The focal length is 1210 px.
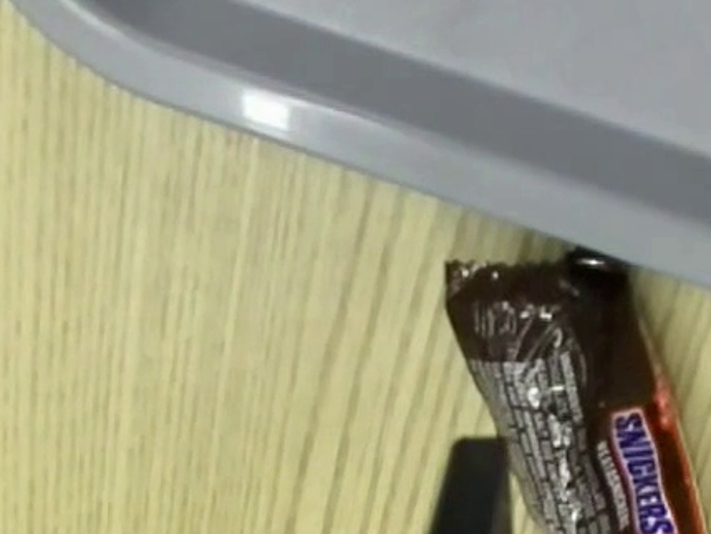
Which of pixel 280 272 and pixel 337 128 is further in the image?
pixel 280 272

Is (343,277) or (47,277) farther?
(47,277)

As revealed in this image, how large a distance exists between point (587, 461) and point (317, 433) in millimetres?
72

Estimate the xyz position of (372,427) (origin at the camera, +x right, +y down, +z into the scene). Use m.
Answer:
(0.004, 0.036, 0.272)

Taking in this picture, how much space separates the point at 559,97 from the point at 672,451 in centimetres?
7.4

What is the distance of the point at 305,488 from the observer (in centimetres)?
28.3

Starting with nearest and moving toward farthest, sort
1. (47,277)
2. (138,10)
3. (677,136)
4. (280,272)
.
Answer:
1. (677,136)
2. (138,10)
3. (280,272)
4. (47,277)

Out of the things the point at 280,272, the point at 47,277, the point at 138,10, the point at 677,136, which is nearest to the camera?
the point at 677,136

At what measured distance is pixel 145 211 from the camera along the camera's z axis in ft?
0.899

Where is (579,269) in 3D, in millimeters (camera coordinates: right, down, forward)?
(42, 0, 227)

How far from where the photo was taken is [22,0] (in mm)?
249

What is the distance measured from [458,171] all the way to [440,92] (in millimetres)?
17

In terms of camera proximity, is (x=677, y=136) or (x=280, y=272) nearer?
(x=677, y=136)

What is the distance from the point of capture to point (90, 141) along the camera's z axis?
273mm

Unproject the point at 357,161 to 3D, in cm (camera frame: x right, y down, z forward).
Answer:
(0.1, -2.0, 23.3)

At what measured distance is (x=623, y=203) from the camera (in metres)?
0.218

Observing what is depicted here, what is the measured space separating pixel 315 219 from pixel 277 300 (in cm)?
2.1

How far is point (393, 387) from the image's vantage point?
266 millimetres

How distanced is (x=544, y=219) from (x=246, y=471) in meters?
0.103

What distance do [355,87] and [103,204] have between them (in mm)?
71

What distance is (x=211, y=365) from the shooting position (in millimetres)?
281

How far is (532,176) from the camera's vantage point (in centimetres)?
22.3

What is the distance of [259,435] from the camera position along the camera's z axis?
11.12 inches
